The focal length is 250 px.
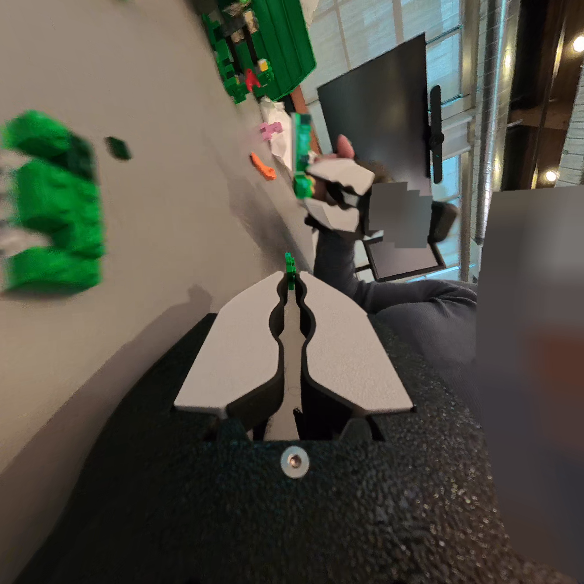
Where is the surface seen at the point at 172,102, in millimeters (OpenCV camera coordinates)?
(-85, -135, 175)

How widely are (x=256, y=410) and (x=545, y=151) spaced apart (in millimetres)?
4379

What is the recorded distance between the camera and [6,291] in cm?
6.4

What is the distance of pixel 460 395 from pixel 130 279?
33.3cm

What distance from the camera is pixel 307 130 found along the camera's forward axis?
8.77 inches

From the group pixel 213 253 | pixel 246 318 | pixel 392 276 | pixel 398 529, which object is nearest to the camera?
pixel 398 529

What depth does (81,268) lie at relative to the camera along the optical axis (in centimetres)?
7.0

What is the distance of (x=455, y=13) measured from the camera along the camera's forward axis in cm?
295.0

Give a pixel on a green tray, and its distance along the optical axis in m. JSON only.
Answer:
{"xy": [278, 41], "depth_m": 0.438}

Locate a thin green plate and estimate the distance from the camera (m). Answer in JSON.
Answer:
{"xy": [289, 264], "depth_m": 0.139}

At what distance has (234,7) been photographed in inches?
11.22

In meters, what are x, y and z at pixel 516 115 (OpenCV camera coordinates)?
(2.798, -2.199, 3.056)

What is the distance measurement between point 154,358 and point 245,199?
206 millimetres

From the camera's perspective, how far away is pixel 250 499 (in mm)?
44

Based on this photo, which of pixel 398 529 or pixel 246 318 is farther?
pixel 246 318

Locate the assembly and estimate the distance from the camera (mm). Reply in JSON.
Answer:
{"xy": [301, 158], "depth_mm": 233}

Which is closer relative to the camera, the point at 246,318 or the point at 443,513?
the point at 443,513

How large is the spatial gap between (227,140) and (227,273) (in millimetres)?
174

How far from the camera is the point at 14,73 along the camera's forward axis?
0.266 ft

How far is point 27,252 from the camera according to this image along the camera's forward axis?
6.1 cm
